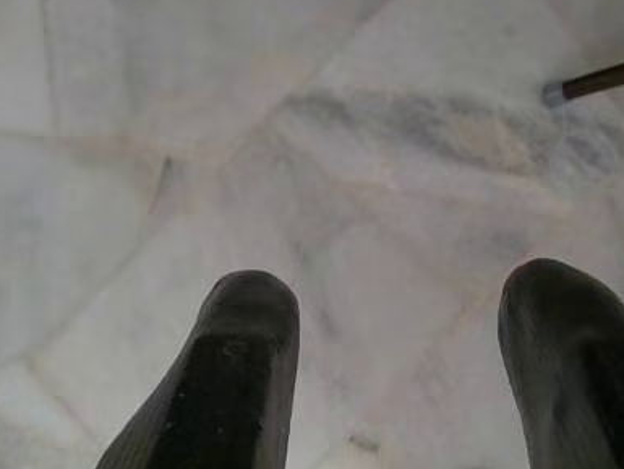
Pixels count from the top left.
depth from camera for pixel <201, 77>
Give it in mm. Just the number.
802
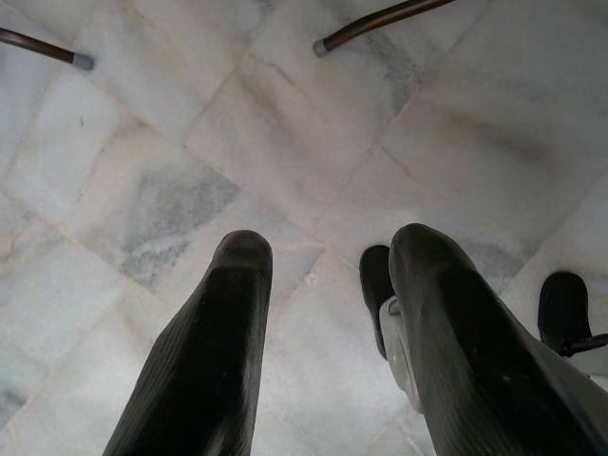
depth from camera for pixel <554, 356>
Give it in mm. Just the number.
68
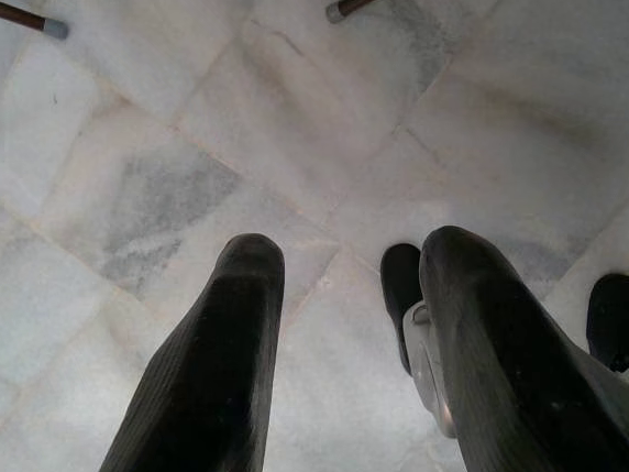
depth from camera for pixel <233, 102>
Give it in mm. Just the number.
656
